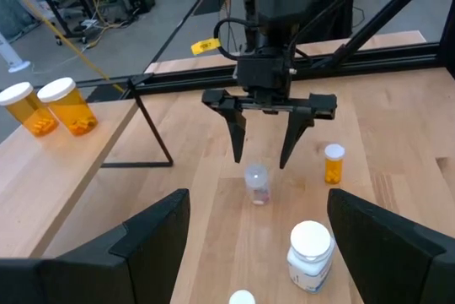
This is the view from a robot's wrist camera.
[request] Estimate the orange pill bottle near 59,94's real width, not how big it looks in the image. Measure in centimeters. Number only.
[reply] 4.1
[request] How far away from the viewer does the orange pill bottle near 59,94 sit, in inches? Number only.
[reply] 13.0
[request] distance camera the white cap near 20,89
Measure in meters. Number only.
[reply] 0.359
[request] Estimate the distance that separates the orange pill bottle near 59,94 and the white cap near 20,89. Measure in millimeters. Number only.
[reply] 78
